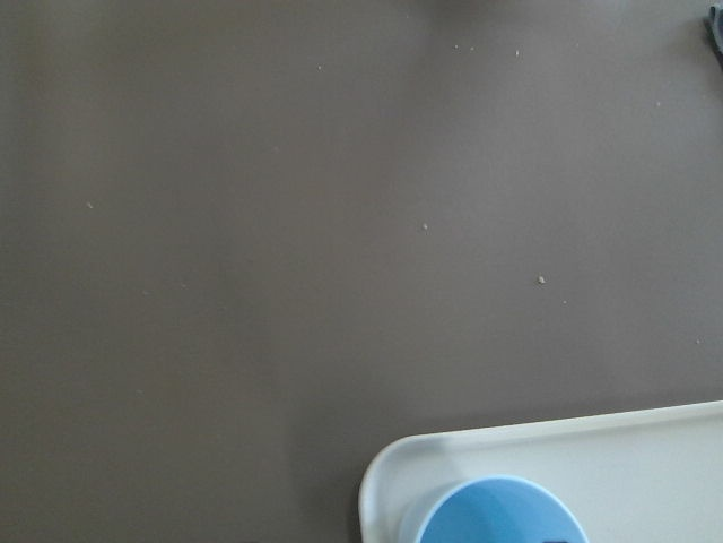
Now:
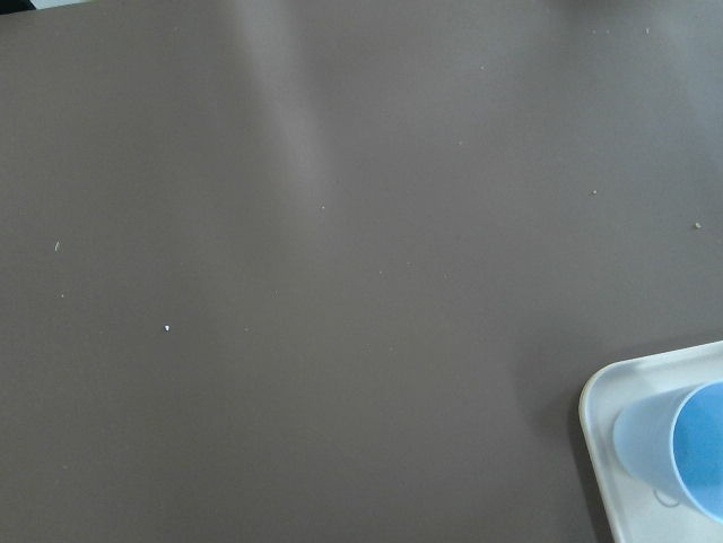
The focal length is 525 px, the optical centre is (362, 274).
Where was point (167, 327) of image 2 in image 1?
out of view
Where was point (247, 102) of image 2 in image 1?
out of view
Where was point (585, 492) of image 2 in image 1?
out of view
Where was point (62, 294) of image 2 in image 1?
out of view
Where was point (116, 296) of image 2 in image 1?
out of view
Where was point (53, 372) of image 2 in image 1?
out of view
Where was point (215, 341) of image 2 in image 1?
out of view
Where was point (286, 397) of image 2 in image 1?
out of view
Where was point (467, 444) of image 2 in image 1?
out of view
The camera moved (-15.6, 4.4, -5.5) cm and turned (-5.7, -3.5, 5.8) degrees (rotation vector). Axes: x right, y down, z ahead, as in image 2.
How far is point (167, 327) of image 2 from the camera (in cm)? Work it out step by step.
In image 1: out of view, so can't triangulate
Depth by eye ~ 34.2 cm
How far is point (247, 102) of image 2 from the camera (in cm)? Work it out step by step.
In image 1: out of view, so can't triangulate
Depth by eye ~ 37.7 cm
